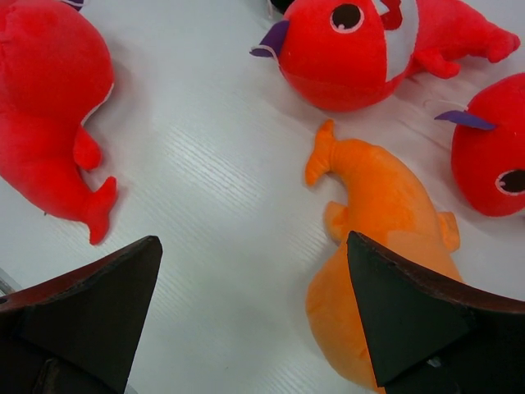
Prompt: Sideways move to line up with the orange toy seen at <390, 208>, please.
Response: right by 101 mm

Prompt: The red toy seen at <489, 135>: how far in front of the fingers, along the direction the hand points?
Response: ~106 mm

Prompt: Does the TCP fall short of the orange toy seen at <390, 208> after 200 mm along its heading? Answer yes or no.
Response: no

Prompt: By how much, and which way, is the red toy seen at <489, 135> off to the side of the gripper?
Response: right by 171 mm

